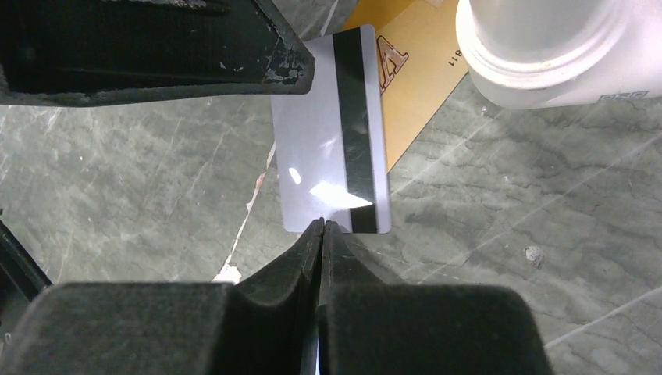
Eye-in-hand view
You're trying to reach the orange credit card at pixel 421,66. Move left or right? right
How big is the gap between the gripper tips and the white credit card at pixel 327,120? 0.048 meters
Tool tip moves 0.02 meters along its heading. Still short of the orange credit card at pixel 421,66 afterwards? yes
